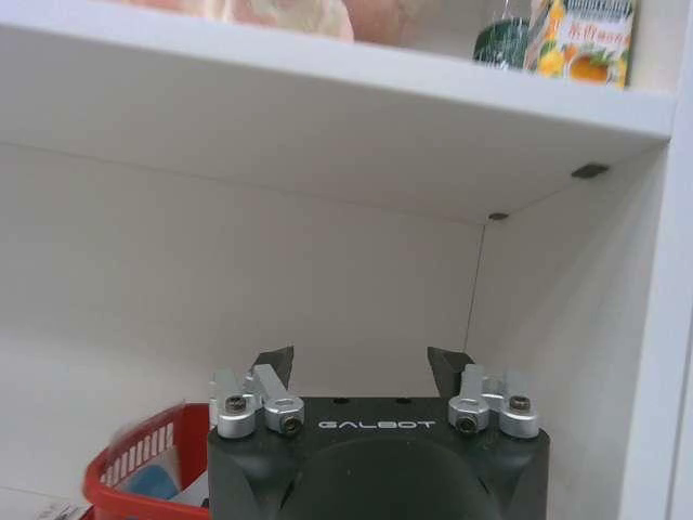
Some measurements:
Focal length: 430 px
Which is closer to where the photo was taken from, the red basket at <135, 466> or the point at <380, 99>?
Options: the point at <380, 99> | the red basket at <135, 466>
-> the point at <380, 99>
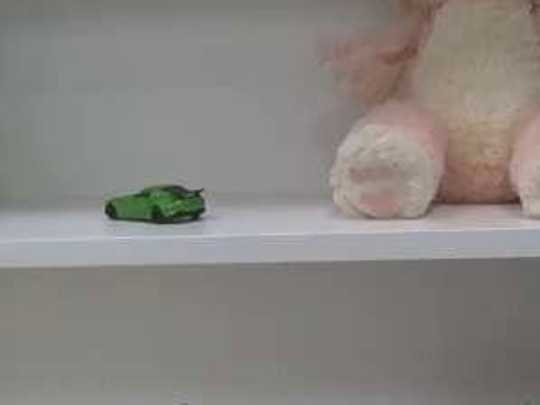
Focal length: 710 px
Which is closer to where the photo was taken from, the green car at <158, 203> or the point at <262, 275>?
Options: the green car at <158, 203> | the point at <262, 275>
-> the green car at <158, 203>
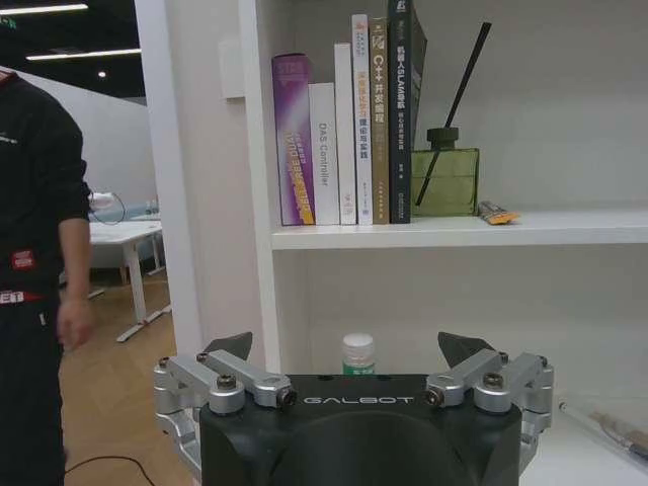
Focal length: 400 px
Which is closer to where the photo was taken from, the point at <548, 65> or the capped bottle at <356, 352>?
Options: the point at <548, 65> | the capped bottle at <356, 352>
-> the capped bottle at <356, 352>
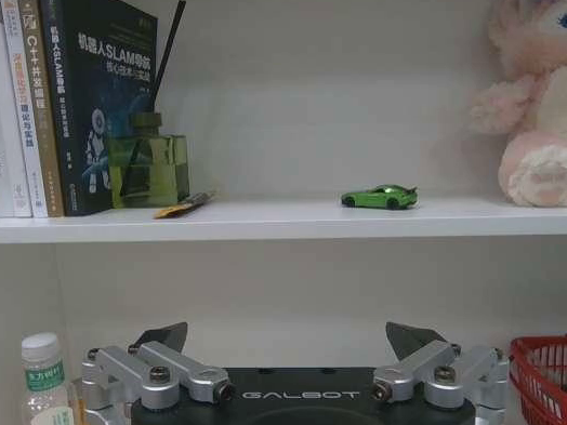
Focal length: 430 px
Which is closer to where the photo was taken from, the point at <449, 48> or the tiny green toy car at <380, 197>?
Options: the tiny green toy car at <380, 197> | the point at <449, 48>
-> the tiny green toy car at <380, 197>
